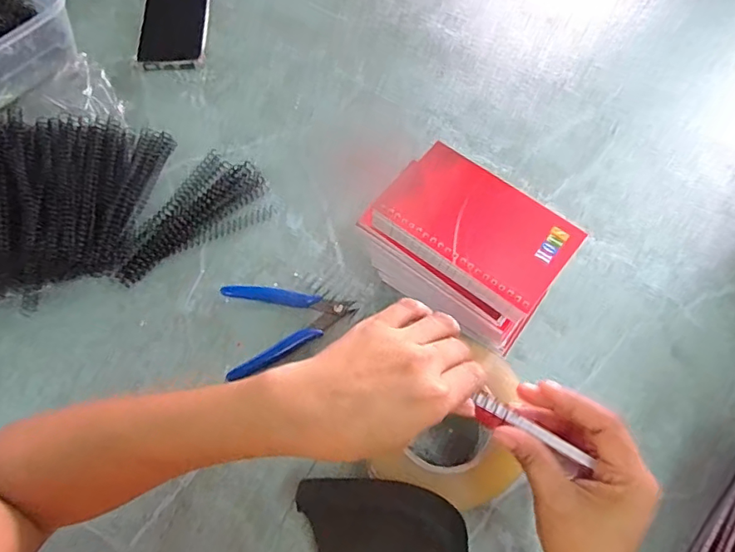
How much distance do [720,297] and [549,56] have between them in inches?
12.86

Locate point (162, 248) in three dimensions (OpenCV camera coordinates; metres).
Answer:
(-0.200, -0.026, 0.499)

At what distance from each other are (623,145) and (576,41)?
0.514 ft

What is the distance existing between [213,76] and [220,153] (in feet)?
0.394

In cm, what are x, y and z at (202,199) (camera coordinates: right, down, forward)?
(-16.8, -7.7, 52.2)

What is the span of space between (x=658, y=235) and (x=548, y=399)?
0.297 meters

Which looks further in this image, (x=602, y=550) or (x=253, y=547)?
(x=253, y=547)

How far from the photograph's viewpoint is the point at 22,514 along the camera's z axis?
281 millimetres

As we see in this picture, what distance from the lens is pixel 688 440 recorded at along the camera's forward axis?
0.438 m

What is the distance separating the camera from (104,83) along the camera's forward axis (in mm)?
582

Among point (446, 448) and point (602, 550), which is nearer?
point (602, 550)

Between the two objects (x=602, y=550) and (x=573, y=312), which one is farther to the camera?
(x=573, y=312)

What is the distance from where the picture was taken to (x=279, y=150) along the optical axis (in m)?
0.563

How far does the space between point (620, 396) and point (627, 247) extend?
0.152m

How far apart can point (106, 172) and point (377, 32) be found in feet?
1.165

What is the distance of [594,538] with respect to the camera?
0.934 ft

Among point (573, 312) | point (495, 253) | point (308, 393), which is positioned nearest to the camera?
point (308, 393)

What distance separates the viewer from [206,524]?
40.0 cm

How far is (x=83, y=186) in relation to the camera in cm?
48.7

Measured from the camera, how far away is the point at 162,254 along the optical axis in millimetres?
498

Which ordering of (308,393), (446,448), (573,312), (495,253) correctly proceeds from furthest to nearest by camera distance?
(573,312) → (446,448) → (495,253) → (308,393)

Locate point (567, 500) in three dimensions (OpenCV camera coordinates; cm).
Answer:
(11.2, 12.6, 29.3)

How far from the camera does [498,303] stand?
358 mm
